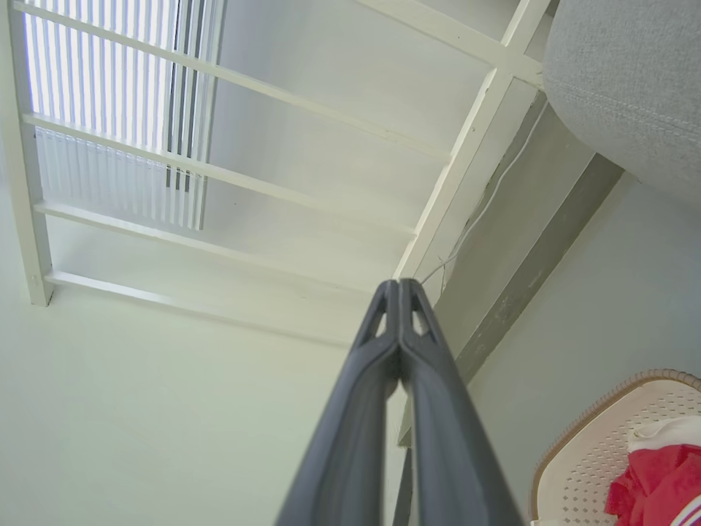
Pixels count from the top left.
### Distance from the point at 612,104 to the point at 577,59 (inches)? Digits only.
2.5

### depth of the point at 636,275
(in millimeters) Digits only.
494

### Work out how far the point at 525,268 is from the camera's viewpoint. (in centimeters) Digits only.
68.0

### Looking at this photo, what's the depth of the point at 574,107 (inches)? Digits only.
11.6

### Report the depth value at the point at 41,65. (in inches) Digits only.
28.0

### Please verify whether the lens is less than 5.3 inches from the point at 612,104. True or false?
false

